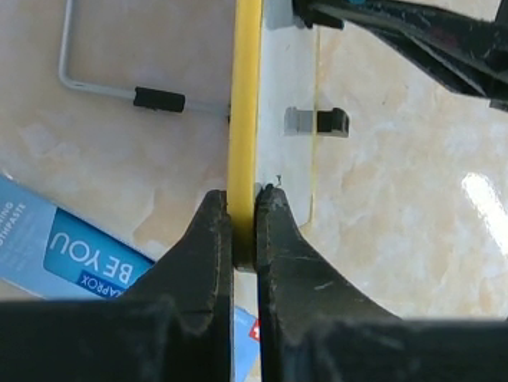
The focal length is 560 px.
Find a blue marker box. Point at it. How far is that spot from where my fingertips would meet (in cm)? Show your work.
Where the fingertips would meet: pixel (249, 203), depth: about 14.9 cm
Blue marker box: pixel (3, 230), depth: about 23.5 cm
Ahead = object depth - fingertip depth = 23.5 - 14.9 = 8.6 cm
Right of the fingertips: about -10.3 cm
Down from the fingertips: about 2.3 cm
Distance = sqrt(ahead^2 + right^2 + down^2) = sqrt(8.6^2 + (-10.3)^2 + 2.3^2) = 13.6 cm
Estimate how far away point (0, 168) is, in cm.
26.3
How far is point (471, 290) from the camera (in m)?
0.407
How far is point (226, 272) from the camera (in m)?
0.094
